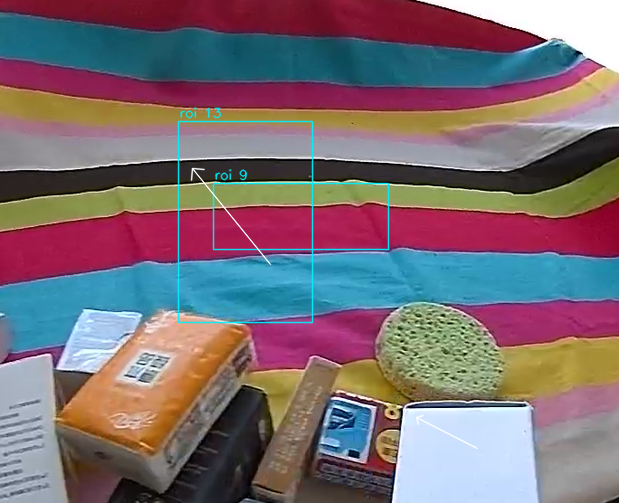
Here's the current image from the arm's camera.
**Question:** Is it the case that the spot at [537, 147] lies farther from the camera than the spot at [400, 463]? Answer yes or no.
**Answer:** Yes.

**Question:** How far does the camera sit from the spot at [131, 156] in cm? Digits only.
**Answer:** 47.5

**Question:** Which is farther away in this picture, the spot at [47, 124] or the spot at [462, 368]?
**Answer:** spot at [47, 124]

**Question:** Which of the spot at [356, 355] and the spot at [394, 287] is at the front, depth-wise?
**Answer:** spot at [356, 355]

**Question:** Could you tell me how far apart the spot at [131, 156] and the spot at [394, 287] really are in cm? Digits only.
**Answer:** 26.4

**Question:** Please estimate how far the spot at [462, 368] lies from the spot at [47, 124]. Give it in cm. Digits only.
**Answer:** 43.6

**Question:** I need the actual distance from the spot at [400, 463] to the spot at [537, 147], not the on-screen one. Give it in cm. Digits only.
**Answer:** 54.2

